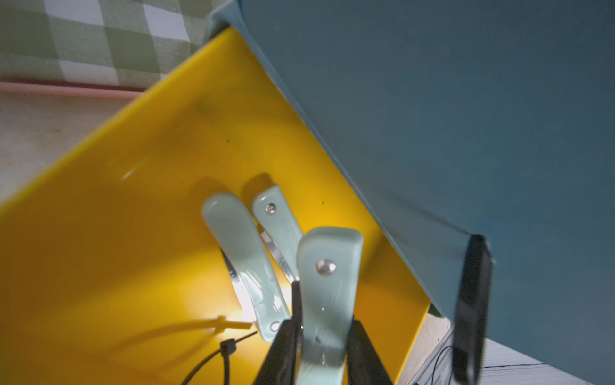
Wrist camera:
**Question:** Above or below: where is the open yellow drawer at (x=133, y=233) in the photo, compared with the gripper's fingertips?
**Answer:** Above

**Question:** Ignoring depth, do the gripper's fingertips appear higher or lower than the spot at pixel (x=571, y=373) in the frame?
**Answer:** Higher

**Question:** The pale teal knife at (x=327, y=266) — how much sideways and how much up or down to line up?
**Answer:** Right: 4 millimeters, up: 37 millimeters

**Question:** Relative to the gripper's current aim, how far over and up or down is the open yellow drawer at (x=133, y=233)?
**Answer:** Left: 91 millimeters, up: 27 millimeters

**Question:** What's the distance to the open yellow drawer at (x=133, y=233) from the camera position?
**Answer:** 107 millimeters

